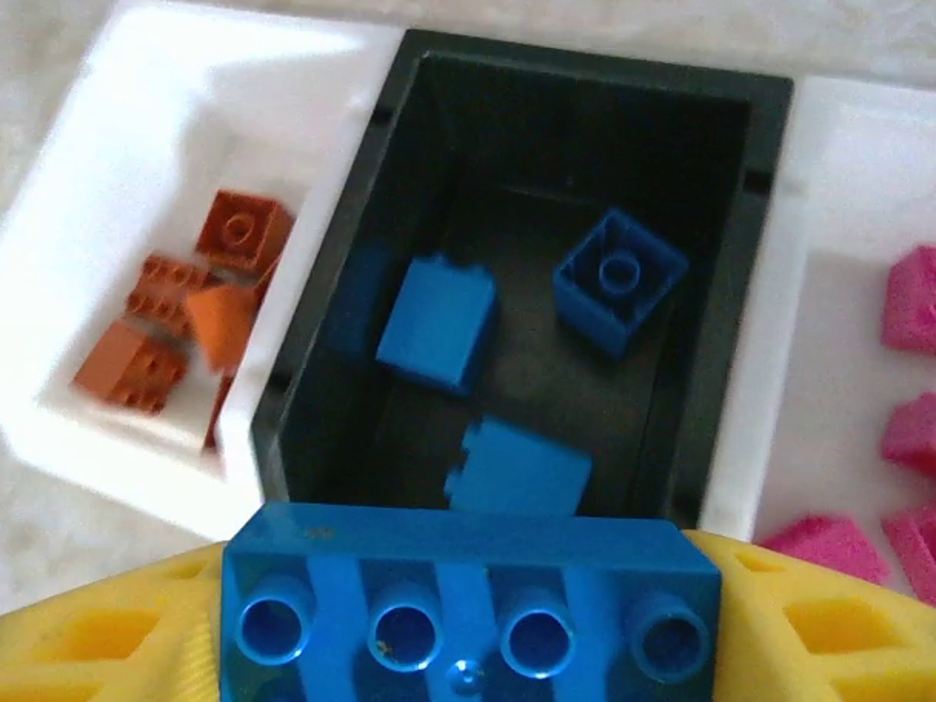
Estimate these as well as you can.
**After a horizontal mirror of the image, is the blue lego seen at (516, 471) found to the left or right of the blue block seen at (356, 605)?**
left

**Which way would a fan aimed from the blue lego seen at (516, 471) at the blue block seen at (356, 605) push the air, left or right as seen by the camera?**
left

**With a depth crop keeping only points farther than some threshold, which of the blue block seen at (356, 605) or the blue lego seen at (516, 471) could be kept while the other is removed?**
the blue lego

